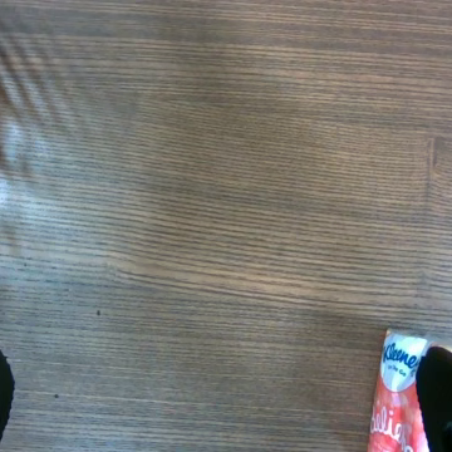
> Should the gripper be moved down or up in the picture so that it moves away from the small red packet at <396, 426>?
up
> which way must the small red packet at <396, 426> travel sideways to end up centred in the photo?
left
